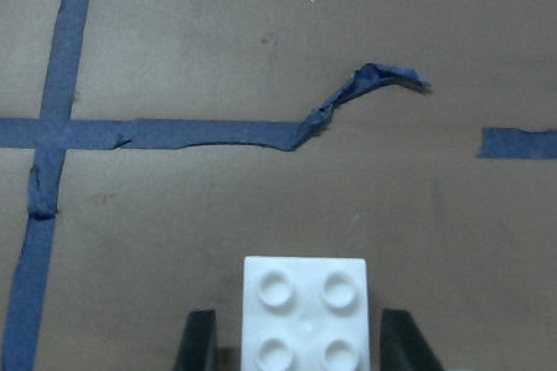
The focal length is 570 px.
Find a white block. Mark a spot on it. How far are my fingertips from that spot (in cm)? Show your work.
Where the fingertips would meet: at (299, 348), depth ≈ 16.0 cm
White block: at (304, 304), depth ≈ 14.6 cm
Forward = object depth - fingertip depth = 14.6 - 16.0 = -1.4 cm
Right of the fingertips ≈ 0.0 cm
Down from the fingertips ≈ -1.6 cm
Total distance = √(forward² + right² + down²) = √((-1.4)² + 0.0² + (-1.6)²) = 2.1 cm
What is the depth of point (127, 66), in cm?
19.3
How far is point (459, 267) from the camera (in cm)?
16.9
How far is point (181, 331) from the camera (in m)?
0.164
